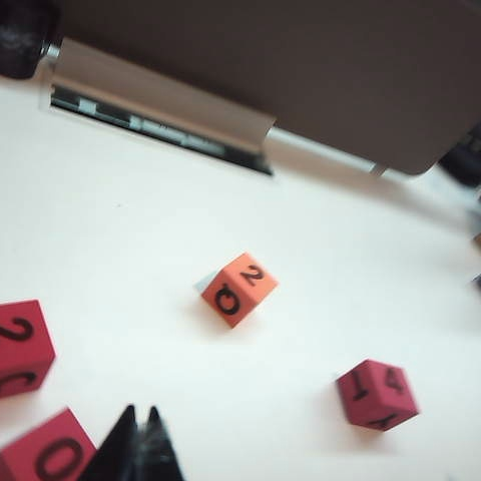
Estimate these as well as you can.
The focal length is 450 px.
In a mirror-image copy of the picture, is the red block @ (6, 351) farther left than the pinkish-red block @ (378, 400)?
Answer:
no
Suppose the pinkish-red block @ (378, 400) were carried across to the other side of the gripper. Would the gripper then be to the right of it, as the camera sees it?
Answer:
yes
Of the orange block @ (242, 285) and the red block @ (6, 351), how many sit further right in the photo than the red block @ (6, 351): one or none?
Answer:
one
